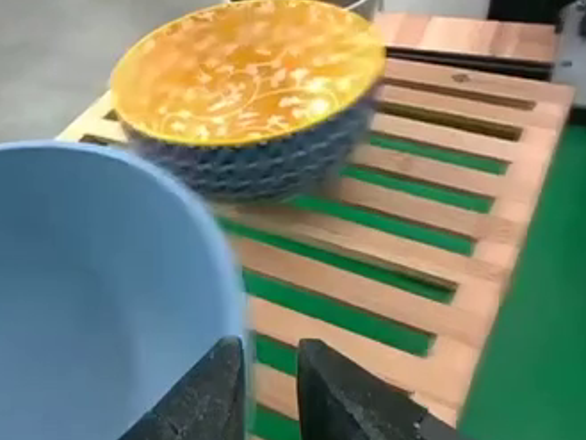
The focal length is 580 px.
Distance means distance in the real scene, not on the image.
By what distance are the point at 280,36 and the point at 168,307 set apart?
0.177m

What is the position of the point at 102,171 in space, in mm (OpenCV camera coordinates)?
(-57, -14, 166)

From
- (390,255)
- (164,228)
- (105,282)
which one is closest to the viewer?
(164,228)

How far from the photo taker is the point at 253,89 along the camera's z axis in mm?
287

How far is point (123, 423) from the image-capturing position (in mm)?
170

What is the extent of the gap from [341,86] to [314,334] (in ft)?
0.355

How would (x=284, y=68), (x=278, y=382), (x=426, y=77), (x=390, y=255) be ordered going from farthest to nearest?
(x=426, y=77)
(x=284, y=68)
(x=390, y=255)
(x=278, y=382)

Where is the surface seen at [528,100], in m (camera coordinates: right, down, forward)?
(0.120, -0.061, 0.321)

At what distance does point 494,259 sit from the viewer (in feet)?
0.811

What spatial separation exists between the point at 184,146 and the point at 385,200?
0.101 m

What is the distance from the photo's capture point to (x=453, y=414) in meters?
0.200

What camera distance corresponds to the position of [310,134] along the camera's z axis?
0.225 meters

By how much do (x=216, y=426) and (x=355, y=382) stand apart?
0.025 meters

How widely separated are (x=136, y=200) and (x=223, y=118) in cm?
12.1

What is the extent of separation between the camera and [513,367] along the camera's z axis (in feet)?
1.300

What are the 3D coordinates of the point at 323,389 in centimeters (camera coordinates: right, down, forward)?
(0.4, 2.5, 8.5)

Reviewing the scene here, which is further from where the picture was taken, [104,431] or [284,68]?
[284,68]

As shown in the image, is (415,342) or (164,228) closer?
(164,228)

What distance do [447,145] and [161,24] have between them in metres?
2.530

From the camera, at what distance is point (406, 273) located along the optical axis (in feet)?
0.813

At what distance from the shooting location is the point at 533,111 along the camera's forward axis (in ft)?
1.031

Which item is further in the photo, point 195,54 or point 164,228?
point 195,54

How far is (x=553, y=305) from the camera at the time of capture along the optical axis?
43.0 cm
